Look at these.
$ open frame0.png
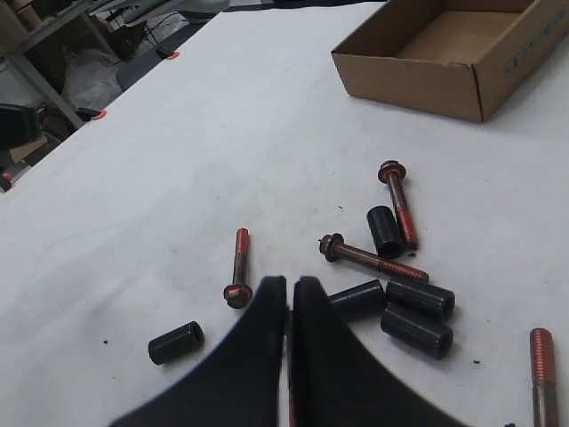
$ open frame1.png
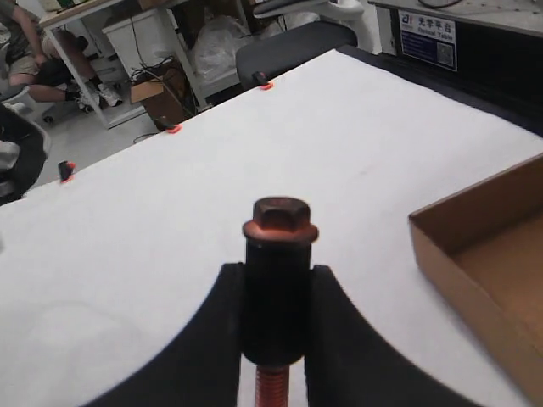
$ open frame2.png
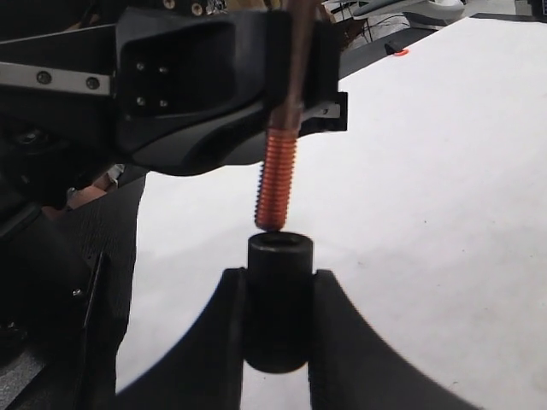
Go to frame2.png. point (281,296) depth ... 10.7 centimetres
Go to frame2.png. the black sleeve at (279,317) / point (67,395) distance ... 30.4 centimetres
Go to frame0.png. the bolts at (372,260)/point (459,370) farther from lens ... the bolts at (372,260)
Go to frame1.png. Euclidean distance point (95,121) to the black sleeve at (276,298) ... 317.0 centimetres
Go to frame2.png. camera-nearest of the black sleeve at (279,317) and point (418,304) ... the black sleeve at (279,317)
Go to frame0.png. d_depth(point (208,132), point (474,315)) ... 28.9 centimetres
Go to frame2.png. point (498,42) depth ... 58.2 centimetres
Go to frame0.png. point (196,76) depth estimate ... 67.0 centimetres
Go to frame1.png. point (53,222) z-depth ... 54.1 centimetres
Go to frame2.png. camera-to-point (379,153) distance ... 45.7 centimetres
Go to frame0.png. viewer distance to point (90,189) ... 56.3 centimetres
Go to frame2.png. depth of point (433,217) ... 34.1 centimetres
